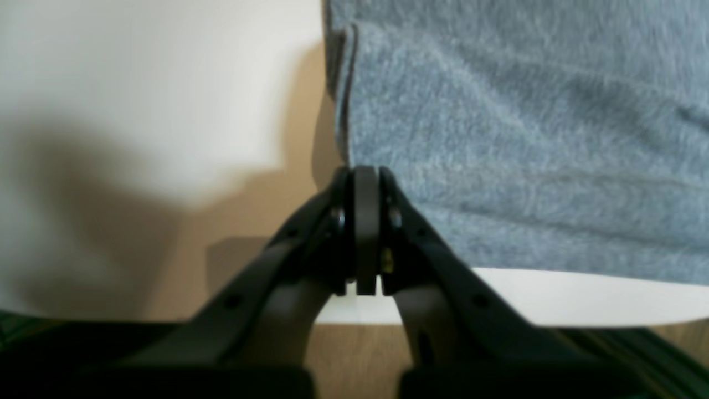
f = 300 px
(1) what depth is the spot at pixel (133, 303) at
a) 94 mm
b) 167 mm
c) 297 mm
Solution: b
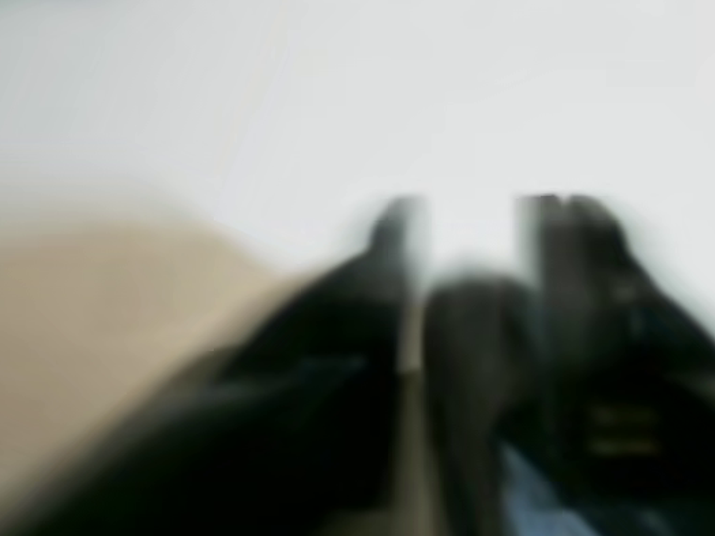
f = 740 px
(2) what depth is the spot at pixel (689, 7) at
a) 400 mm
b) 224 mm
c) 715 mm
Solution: b
